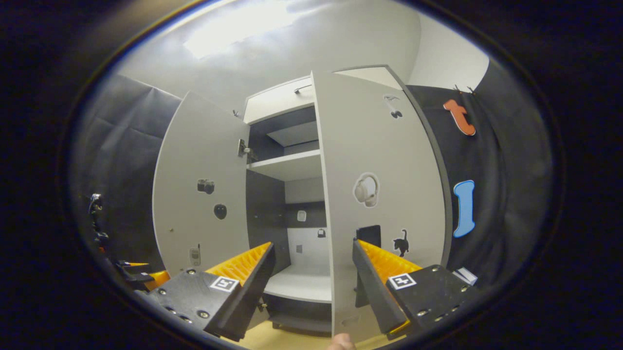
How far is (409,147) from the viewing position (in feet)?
0.821

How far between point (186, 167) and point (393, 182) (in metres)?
0.375

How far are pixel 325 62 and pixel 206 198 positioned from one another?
1.777 meters

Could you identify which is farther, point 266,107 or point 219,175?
point 266,107

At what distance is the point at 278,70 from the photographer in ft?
4.103

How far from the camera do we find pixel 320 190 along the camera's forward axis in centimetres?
65.5

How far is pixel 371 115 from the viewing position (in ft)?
0.814

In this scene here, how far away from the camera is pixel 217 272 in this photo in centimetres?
7.8

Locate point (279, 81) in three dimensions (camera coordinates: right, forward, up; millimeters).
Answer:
(-365, 1432, 1247)

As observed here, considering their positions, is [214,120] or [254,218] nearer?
[214,120]

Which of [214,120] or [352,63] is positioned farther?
[352,63]

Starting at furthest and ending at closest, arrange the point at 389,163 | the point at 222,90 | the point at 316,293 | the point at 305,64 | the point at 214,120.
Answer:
the point at 305,64 > the point at 222,90 > the point at 316,293 > the point at 214,120 > the point at 389,163

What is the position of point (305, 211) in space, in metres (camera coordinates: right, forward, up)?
(-0.028, 0.656, -0.160)

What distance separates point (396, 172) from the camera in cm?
23.3

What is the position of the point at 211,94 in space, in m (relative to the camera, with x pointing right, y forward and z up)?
(-0.848, 0.938, 0.814)

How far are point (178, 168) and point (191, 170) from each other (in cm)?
3.1

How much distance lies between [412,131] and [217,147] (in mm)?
438

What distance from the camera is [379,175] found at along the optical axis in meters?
0.226

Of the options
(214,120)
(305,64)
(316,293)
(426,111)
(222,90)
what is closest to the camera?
(214,120)

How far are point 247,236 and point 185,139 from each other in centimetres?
31.6

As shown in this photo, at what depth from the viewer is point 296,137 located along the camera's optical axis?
621mm

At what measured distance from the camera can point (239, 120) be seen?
0.411 metres

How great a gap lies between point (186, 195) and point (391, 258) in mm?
323
